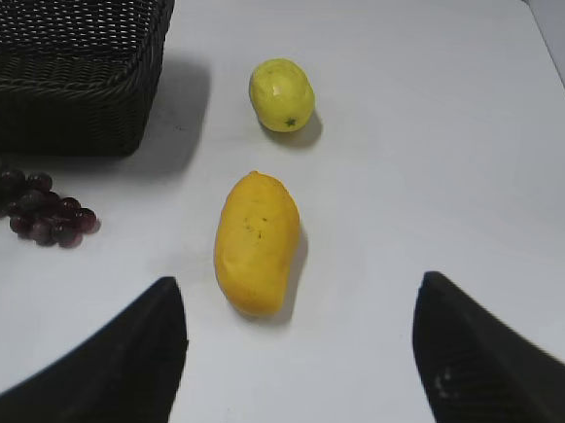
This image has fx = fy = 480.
Question: Sideways adjustment for the orange-yellow mango?
Answer: 2.8 cm left.

Question: Sideways adjustment for the lemon?
Answer: 1.3 cm left.

Question: Distance from the jaw tips to the orange-yellow mango along the approach axis?
Answer: 18.1 cm in the pointing direction.

Question: How deep is the lemon relative to the fingertips, in the gripper's pointing direction?
Answer: The lemon is 30.9 cm ahead.

